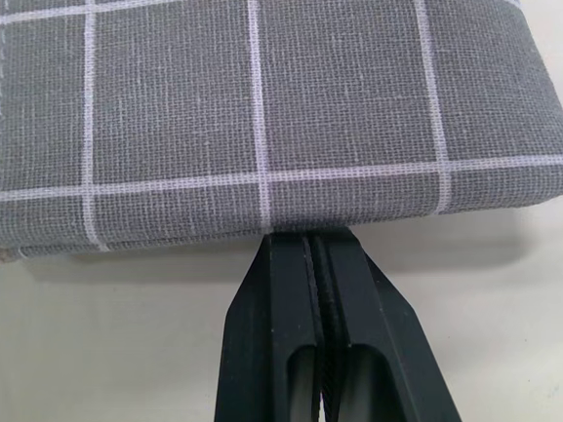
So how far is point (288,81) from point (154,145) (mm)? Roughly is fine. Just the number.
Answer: 32
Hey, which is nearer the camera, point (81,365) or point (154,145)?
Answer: point (154,145)
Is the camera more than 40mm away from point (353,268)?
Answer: Yes
